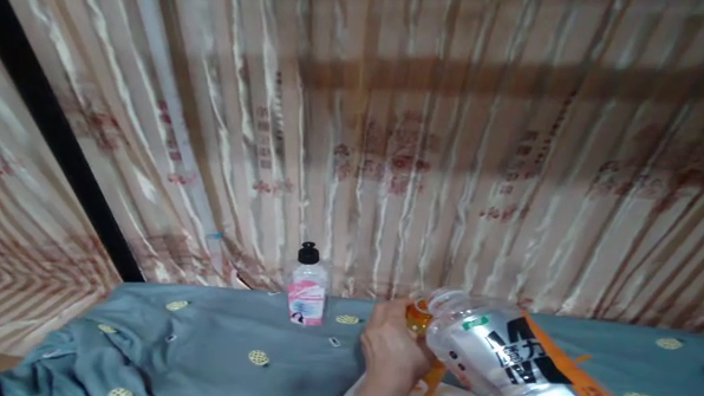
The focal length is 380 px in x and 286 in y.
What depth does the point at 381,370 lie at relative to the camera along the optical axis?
1.008ft

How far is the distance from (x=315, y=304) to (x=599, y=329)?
50.9 cm

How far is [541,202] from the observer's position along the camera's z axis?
3.211 feet

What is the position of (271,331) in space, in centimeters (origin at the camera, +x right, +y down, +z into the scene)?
(-13.1, 28.3, 56.1)

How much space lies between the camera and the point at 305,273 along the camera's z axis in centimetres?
54.4

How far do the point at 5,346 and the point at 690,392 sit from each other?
1671mm

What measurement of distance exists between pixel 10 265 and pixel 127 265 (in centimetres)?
102.7

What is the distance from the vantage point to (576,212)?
96.9cm

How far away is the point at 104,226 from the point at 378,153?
0.585 m

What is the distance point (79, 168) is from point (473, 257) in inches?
33.95

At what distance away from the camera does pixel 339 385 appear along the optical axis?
0.463 metres

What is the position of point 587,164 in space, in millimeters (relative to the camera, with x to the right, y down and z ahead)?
(513, -81, 938)

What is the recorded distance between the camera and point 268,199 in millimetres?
1012

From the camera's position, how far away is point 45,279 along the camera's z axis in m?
1.321

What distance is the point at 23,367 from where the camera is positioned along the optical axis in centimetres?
44.7

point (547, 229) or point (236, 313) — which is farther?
point (547, 229)

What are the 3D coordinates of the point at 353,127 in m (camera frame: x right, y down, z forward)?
(0.001, -0.184, 0.923)

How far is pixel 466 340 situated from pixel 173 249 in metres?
1.178

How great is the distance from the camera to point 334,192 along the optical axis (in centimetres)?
99.9

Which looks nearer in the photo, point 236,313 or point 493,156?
point 236,313
